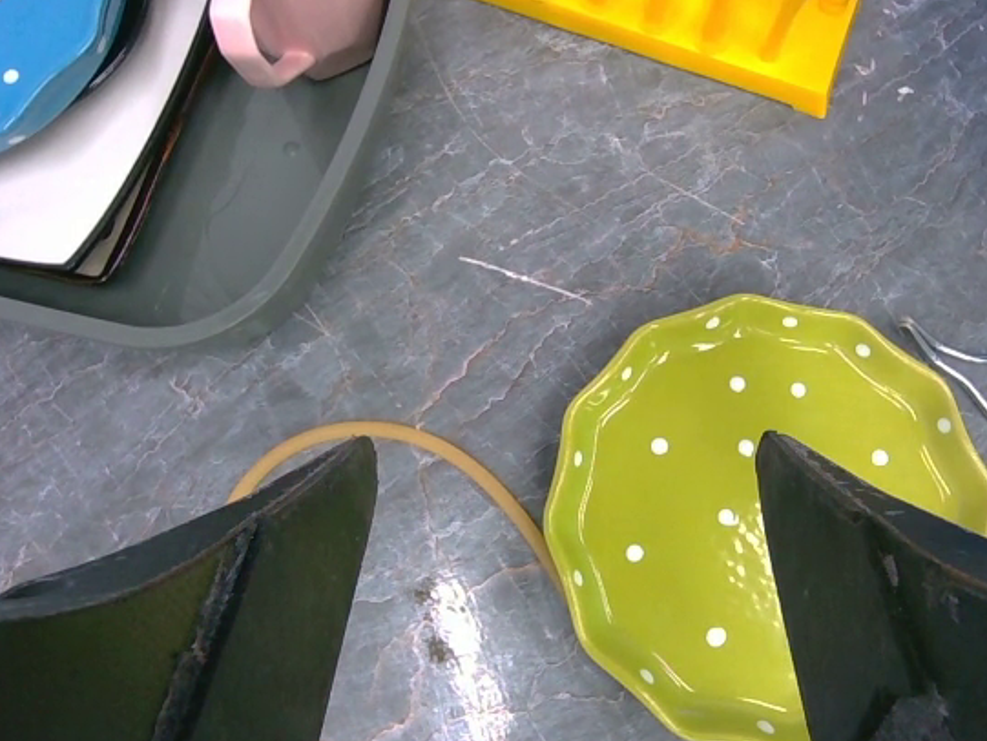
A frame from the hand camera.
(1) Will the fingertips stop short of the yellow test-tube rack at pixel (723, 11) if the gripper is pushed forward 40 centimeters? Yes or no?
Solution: No.
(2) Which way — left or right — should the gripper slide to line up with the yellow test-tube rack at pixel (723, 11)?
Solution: right
